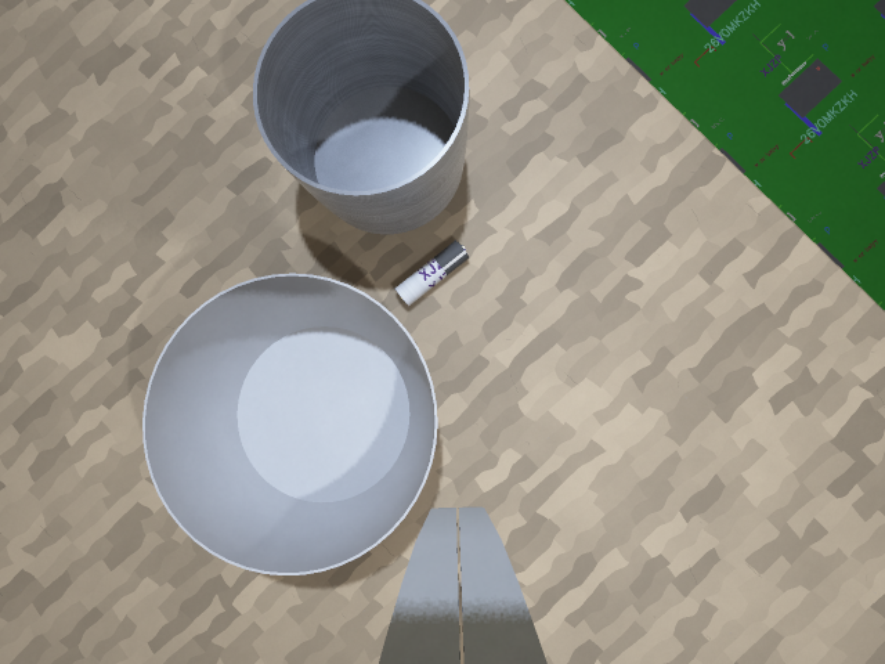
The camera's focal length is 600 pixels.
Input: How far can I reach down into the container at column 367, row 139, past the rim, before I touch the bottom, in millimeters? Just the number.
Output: 94
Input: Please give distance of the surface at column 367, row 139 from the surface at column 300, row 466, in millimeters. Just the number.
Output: 216
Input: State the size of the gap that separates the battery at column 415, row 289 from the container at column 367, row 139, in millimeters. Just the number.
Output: 21
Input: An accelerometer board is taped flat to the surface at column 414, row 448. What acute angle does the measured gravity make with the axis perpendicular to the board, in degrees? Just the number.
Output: 68
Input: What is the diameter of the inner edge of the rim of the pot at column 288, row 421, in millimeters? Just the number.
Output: 152
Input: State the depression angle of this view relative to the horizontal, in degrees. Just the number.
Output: 85
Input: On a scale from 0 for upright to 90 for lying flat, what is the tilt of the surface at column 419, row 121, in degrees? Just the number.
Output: 90
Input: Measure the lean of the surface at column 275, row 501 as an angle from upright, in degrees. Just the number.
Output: 25
